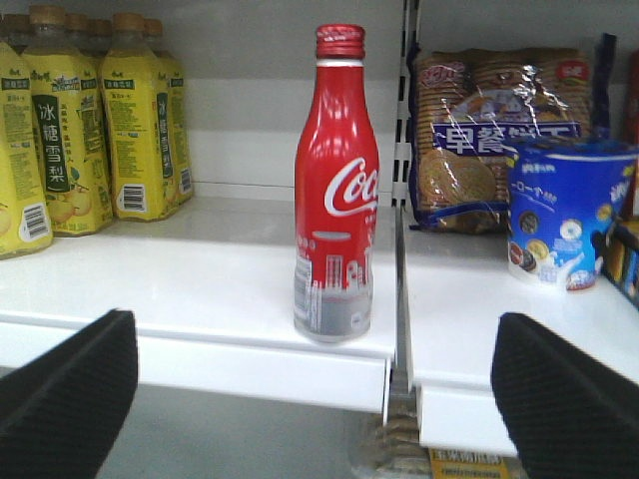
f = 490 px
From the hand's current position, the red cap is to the right.
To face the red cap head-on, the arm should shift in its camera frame up.
